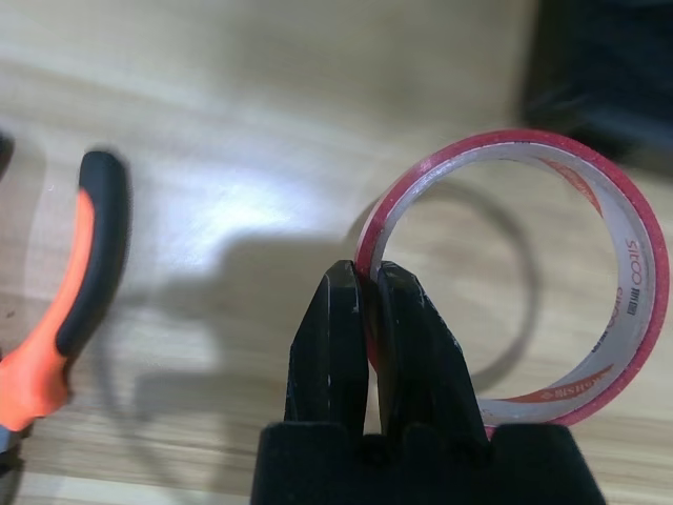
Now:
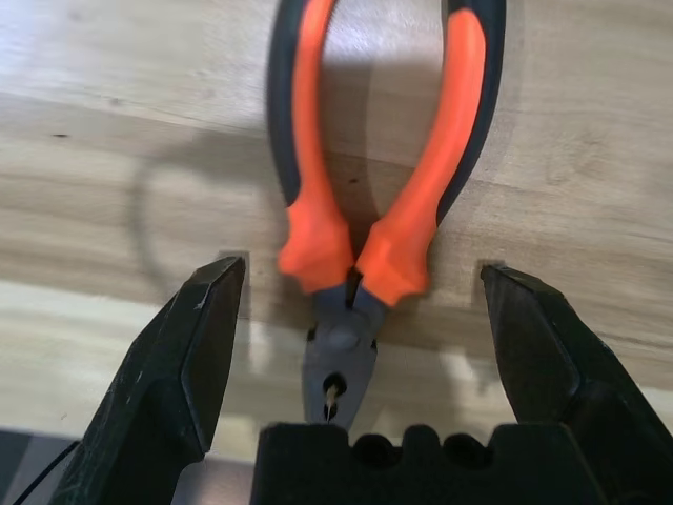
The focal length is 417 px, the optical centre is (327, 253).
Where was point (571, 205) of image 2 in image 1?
[211, 337]
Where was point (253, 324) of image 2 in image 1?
out of view
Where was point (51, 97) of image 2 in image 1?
out of view
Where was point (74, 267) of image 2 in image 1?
out of view
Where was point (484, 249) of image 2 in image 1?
[138, 374]
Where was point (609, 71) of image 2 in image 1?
[230, 237]
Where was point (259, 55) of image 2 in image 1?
out of view
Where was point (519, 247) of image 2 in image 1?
[170, 372]
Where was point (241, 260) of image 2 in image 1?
out of view
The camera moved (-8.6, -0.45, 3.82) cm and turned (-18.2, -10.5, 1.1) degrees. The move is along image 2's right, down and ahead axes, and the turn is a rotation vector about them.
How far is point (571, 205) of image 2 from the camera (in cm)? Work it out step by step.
Match in image 1: (211, 337)
Lens distortion: small
With the camera's turn undone = (211, 337) rotated by (18.2, 10.5, -1.1) degrees = (292, 204)
Disparity in x = 292 − 571 = -279 px
Pixels from centre = 292 − 327 = -35 px
Depth = (focal length × move right − pixels from centre × move ahead) / disparity = (417 × (-8.6) − (-35) × 3.82) / (-279) = (-3586.2 − (-133.7)) / (-279) = -3452.5 / (-279) = 12.4 cm
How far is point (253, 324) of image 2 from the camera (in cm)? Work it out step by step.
Match in image 1: out of view, so can't triangulate
Estimated depth ≈ 13.2 cm
